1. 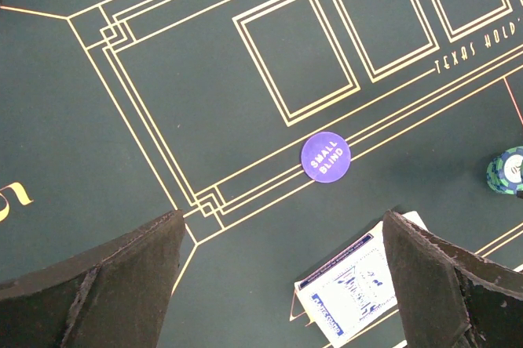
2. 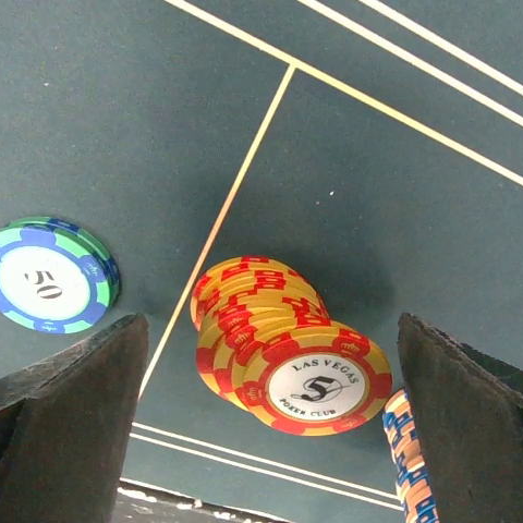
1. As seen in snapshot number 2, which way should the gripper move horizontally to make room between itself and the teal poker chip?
right
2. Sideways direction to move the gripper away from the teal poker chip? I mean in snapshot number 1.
left
